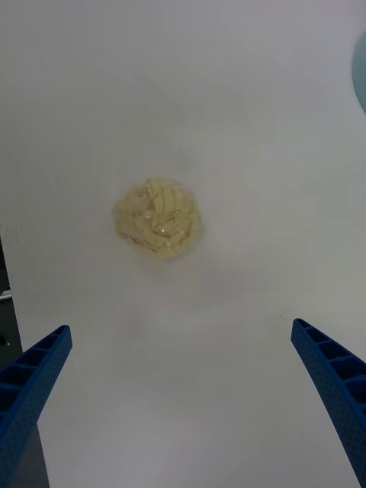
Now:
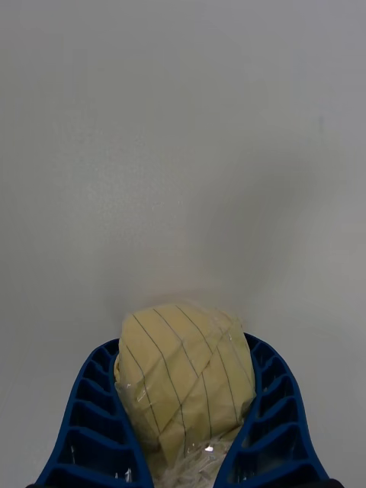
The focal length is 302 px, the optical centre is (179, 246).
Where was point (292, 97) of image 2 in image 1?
[219, 112]
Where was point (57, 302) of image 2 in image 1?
[100, 204]
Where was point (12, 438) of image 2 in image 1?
[67, 282]
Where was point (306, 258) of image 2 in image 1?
[229, 187]
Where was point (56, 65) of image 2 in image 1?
[109, 92]
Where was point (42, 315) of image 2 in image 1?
[91, 210]
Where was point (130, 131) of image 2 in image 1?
[142, 123]
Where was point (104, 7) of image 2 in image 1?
[133, 70]
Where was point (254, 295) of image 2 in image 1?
[203, 205]
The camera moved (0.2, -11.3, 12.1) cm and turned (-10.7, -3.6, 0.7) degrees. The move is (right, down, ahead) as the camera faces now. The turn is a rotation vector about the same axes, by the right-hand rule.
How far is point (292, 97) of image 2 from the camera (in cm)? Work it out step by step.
In image 1: (219, 112)
Lens distortion: small
Corrected for the turn = (219, 112) rotated by (10.7, 3.6, -0.7) degrees = (242, 35)
Shift in y = 35 − 97 = -62 px
Pixels from centre = 35 − 246 = -211 px
Depth = (focal length × move down − pixels from centre × move ahead) / shift = (302 × (-11.3) − (-211) × 12.1) / (-62) = (-3412.6 − (-2553.1)) / (-62) = -859.5 / (-62) = 13.9 cm
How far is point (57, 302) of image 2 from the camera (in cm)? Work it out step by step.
In image 1: (100, 204)
Lens distortion: small
Corrected for the turn = (100, 204) rotated by (10.7, 3.6, -0.7) degrees = (116, 146)
Shift in y = 146 − 302 = -156 px
Pixels from centre = 146 − 246 = -100 px
Depth = (focal length × move down − pixels from centre × move ahead) / shift = (302 × (-11.3) − (-100) × 12.1) / (-156) = (-3412.6 − (-1210)) / (-156) = -2202.6 / (-156) = 14.1 cm
